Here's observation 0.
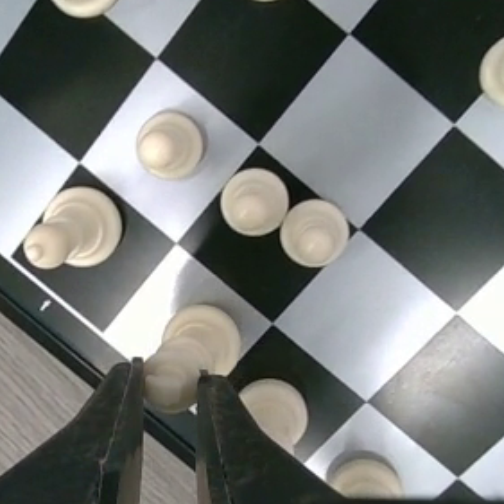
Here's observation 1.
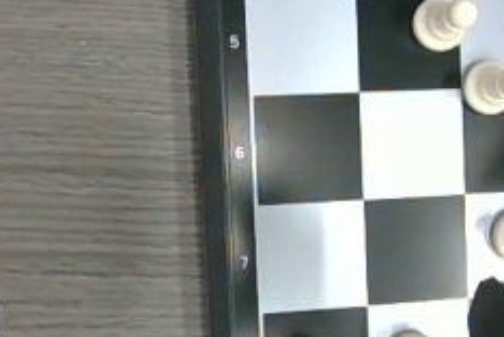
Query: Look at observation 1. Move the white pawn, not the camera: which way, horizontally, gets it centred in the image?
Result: Left
